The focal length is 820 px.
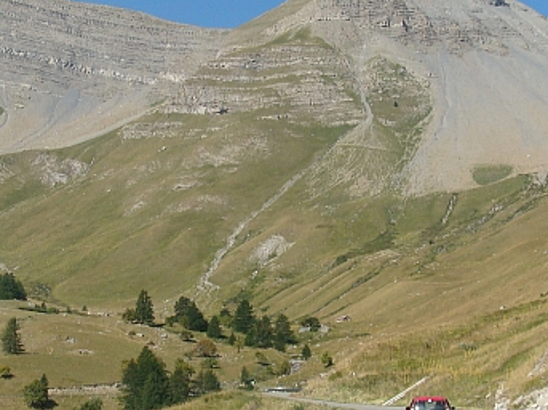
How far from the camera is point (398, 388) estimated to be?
60.7 meters

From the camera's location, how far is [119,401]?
248ft

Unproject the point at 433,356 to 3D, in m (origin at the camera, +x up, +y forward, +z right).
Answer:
(-11.56, 61.83, 12.16)

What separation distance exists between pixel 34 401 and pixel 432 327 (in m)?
36.7

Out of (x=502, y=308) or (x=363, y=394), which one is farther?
(x=502, y=308)

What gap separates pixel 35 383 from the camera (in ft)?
240

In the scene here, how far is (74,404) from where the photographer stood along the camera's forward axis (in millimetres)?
74694

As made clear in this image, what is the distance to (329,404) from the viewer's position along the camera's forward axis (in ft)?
171

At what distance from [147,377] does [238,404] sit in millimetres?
30644

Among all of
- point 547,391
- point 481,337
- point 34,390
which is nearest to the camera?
point 547,391

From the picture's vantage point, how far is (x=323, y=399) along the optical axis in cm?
6125

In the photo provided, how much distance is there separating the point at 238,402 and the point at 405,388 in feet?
65.7

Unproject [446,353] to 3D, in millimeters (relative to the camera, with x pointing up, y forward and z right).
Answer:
(-11197, 61161, 12984)

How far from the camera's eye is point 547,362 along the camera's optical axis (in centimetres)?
3151

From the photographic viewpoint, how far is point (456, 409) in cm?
4738

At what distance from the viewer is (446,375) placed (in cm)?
5488

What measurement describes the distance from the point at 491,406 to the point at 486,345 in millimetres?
13498

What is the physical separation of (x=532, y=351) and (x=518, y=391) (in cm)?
1424

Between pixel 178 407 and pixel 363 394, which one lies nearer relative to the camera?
pixel 178 407

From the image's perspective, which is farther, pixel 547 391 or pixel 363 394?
pixel 363 394

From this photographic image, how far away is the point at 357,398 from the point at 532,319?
1451cm

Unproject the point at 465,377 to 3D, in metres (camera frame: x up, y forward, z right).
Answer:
(-11.14, 52.37, 12.36)

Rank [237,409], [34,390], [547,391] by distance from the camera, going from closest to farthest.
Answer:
[547,391] < [237,409] < [34,390]
